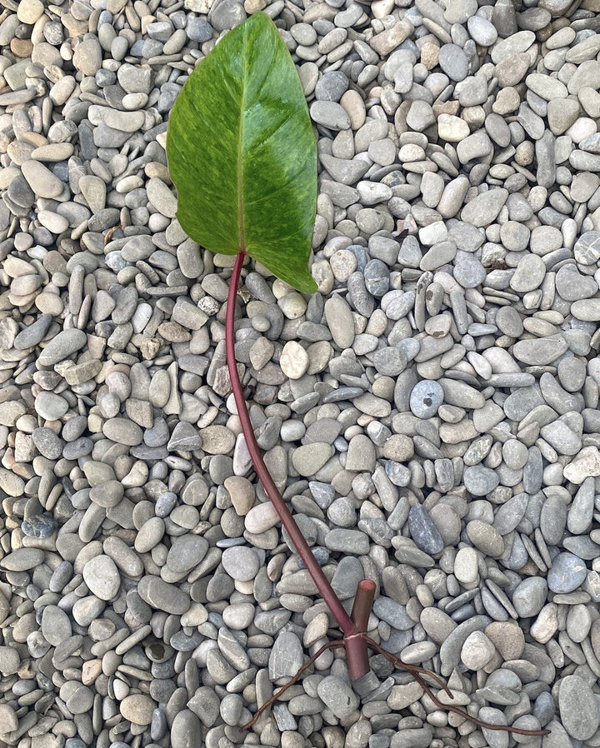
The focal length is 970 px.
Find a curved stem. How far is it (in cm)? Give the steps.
Pixel: (265, 471)
Edges: (235, 261), (355, 675)
Size in the image = sqrt((355 - 235)^2 + (675 - 261)^2) = 431 px
Actual size: about 26.4 cm
Distance from the camera = focal length * actual size / size in the image = 970 * 26.4 / 431 = 59.4 cm
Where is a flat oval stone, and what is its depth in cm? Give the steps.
Pixel: (163, 595)
Edges: (138, 582), (187, 608)
Size in the image = sqrt((187 - 138)^2 + (608 - 582)^2) = 55 px
Actual size: about 3.5 cm
Distance from the camera = focal length * actual size / size in the image = 970 * 3.5 / 55 = 61.7 cm
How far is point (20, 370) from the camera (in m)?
0.654
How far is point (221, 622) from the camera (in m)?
0.604
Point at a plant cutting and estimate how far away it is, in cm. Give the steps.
Pixel: (272, 227)
Edges: (222, 42), (357, 677)
Size in the image = sqrt((357 - 222)^2 + (677 - 42)^2) = 649 px
Actual size: about 42.0 cm
Distance from the camera = focal length * actual size / size in the image = 970 * 42.0 / 649 = 62.8 cm
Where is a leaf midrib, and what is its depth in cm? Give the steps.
Pixel: (241, 162)
Edges: (239, 250), (246, 40)
Size in the image = sqrt((246 - 239)^2 + (250 - 40)^2) = 210 px
Actual size: about 13.7 cm
Distance from the camera = focal length * actual size / size in the image = 970 * 13.7 / 210 = 63.3 cm
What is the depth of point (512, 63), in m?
0.676
